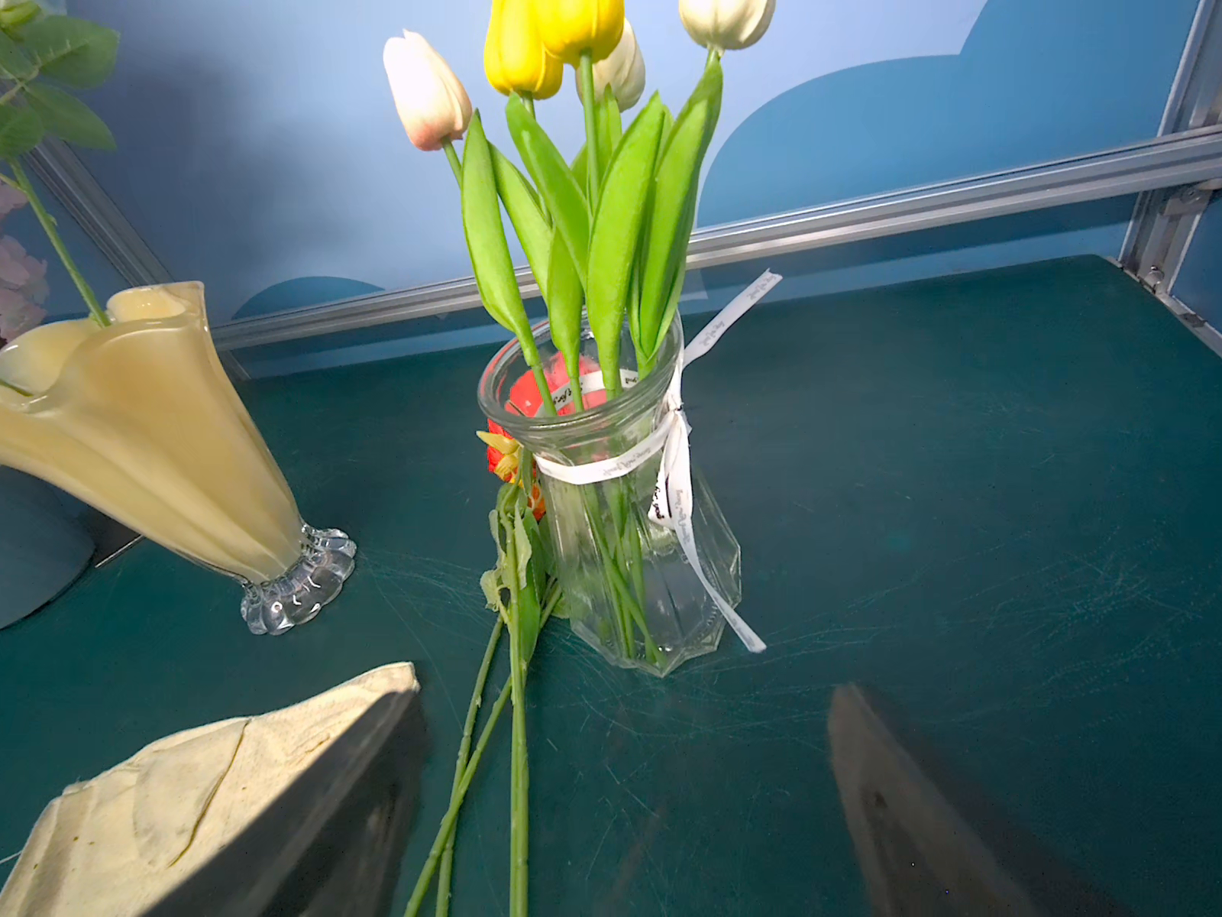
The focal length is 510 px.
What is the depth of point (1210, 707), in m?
0.24
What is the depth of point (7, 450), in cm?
26.4
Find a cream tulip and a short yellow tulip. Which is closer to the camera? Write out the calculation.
Cream tulip: pixel (434, 109), depth ≈ 24.2 cm
Short yellow tulip: pixel (587, 33), depth ≈ 19.5 cm
Depths: 19.5 < 24.2
Answer: short yellow tulip
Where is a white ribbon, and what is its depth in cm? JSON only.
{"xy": [669, 441], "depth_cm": 24.3}
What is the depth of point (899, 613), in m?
0.30
